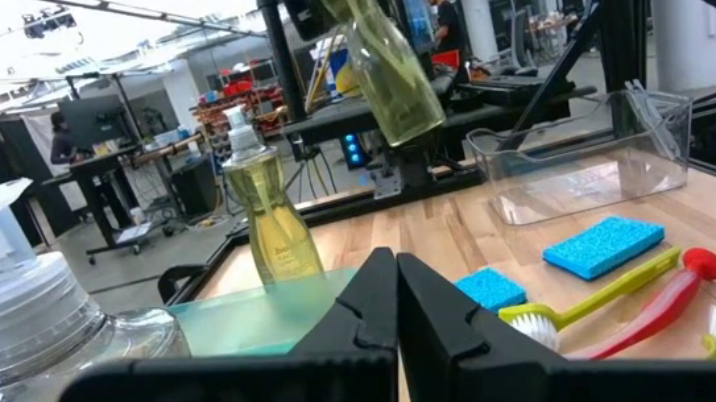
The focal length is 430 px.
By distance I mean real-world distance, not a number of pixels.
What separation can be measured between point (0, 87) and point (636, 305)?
236.51 inches

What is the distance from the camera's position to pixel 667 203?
1.585ft

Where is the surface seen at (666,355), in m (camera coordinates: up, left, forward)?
(-0.110, -0.219, 0.300)

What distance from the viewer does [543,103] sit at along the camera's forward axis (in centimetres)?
71.0

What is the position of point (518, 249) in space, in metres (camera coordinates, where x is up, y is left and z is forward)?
(-0.056, -0.184, 0.489)

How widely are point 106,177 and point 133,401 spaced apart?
4.27 meters

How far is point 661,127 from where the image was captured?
1.652ft

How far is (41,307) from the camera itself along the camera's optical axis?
10.9 centimetres

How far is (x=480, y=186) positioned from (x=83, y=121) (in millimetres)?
3815

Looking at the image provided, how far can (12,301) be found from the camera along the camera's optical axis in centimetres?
10.6

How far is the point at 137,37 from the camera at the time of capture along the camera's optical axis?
4.79 m

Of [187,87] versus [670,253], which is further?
[187,87]

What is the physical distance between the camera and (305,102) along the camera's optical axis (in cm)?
121.8

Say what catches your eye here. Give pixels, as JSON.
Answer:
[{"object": "person", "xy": [438, 7]}]

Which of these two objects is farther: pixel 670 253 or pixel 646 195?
pixel 646 195

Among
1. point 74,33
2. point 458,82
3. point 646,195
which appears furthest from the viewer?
point 74,33

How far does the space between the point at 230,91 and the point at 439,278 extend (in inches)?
201.56

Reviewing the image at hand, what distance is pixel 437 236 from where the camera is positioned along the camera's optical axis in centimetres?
57.7
